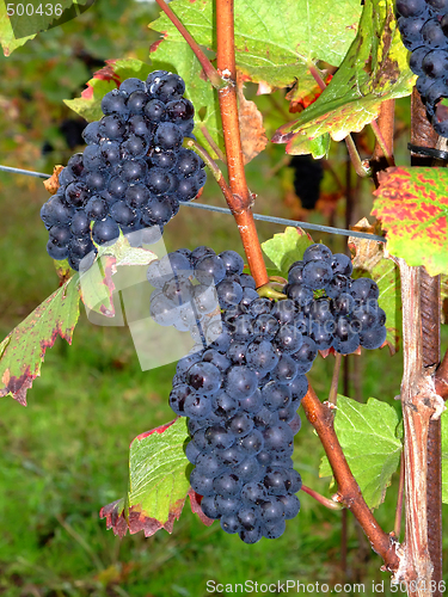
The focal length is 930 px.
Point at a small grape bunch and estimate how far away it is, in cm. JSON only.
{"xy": [127, 168], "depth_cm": 42.0}
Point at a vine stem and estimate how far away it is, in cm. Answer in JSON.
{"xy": [348, 479], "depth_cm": 44.7}
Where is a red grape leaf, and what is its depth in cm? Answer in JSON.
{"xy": [154, 484], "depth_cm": 47.4}
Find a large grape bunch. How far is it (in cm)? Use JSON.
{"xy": [258, 375], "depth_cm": 41.7}
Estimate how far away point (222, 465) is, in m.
0.428
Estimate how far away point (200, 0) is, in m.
0.479
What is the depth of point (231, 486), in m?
0.426
